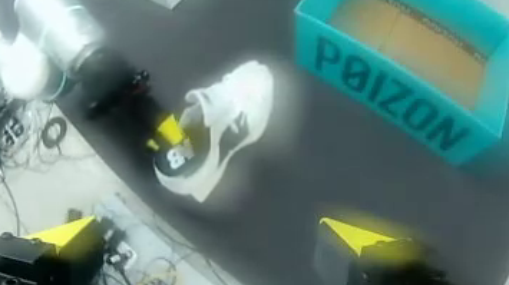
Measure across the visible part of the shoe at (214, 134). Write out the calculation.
Real size ≈ 26.7 cm
Endpoints: (186, 196), (248, 63)
Size in the image = sqrt((248 - 186)^2 + (196 - 63)^2) = 147 px
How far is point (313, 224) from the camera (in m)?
0.473
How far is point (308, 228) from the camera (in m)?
0.472
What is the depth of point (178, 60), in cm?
67.8
